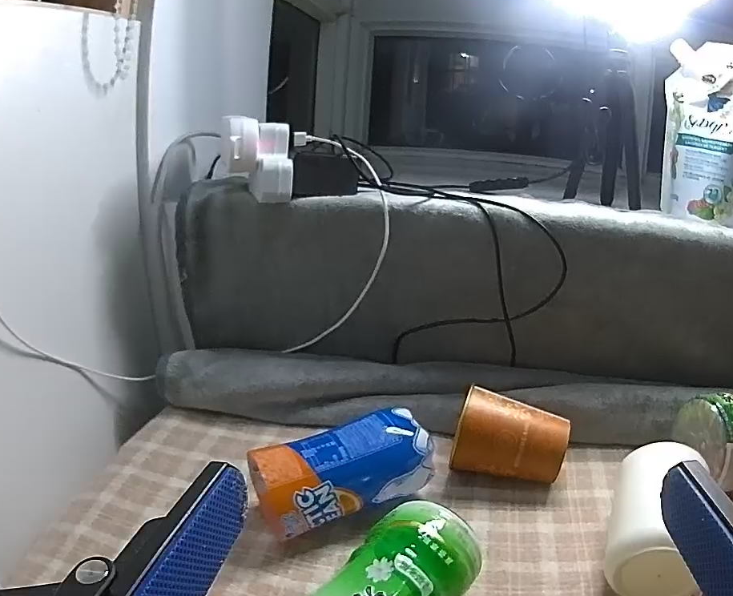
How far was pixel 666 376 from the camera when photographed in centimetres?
40.0

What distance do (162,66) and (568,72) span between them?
0.936 metres

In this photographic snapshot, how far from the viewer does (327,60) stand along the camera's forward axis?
105.1 cm

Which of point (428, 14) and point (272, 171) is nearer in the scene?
point (272, 171)

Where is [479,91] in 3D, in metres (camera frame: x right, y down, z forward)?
(0.255, -0.500, 1.094)

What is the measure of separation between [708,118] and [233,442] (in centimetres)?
59.4

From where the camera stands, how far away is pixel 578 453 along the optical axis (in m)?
0.383

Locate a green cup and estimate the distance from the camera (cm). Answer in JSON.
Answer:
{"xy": [381, 591], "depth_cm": 20.4}

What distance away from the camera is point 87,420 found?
16.32 inches

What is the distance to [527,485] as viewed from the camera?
351mm

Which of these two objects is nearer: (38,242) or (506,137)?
(38,242)

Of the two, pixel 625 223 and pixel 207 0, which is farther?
pixel 207 0

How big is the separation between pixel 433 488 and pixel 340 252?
0.217 metres

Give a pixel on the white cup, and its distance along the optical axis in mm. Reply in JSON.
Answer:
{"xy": [646, 531], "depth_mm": 218}

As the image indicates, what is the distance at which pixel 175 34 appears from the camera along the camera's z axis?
469 mm

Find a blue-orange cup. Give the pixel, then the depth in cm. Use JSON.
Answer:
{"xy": [341, 479], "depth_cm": 29.9}

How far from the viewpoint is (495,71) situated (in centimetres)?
106.4

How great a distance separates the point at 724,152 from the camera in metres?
0.417

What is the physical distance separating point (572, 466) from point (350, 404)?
7.83 inches

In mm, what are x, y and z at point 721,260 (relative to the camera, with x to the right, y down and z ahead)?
(313, -38, 357)
